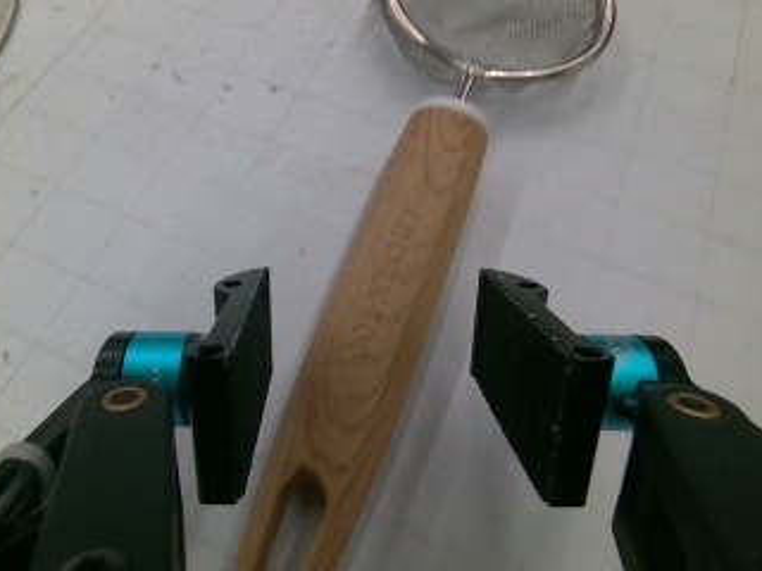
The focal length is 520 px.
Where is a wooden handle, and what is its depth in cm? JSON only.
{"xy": [367, 343], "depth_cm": 10.8}
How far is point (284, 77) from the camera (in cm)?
16.2
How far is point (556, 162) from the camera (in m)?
0.147
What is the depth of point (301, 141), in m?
0.151
